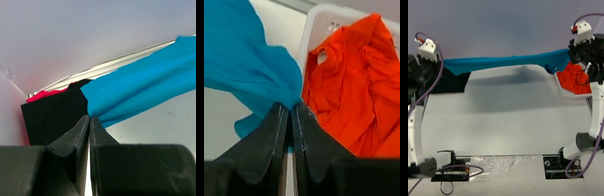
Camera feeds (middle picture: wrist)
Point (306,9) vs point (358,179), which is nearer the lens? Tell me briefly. Closer: point (358,179)
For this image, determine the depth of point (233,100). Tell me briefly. It's 58.4 cm away.
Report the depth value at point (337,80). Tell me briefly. Approximately 62.3 cm.
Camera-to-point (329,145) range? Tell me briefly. Somewhere near 9.3 cm.
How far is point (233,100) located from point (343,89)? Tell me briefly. Straight line: 20.6 cm.
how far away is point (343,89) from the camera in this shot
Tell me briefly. 62.8 cm.
